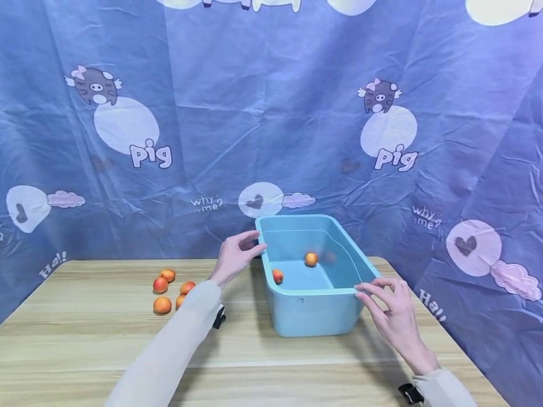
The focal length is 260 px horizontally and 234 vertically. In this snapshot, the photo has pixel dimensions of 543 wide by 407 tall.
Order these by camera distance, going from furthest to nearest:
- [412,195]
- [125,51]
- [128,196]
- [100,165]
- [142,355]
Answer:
[412,195], [128,196], [100,165], [125,51], [142,355]

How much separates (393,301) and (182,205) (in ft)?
1.749

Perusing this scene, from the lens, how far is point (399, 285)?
1.583ft

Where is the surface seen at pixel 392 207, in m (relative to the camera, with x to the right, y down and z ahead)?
(0.337, 0.013, 0.768)

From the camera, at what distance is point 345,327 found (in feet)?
1.889

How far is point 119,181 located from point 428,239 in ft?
2.637

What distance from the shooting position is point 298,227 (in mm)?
761

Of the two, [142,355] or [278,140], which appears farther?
[278,140]

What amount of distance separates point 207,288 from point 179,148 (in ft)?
1.179

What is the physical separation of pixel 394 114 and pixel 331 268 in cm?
50.0

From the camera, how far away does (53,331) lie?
0.534m

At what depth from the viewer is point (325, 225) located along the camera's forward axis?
0.753 m

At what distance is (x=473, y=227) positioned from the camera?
58.7 centimetres

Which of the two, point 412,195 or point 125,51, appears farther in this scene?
point 412,195

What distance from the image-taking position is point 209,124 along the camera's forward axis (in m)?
0.581

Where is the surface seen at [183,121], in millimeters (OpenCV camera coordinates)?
(-195, -204, 569)

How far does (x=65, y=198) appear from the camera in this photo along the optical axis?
0.631 metres

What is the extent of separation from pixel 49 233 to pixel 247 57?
2.324ft

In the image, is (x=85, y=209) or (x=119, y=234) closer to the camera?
(x=85, y=209)

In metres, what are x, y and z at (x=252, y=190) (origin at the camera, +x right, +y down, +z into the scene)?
(-0.053, -0.039, 0.708)

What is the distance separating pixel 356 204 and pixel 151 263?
63.1 centimetres

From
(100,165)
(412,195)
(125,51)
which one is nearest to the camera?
(125,51)

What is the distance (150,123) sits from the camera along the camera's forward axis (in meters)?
0.568
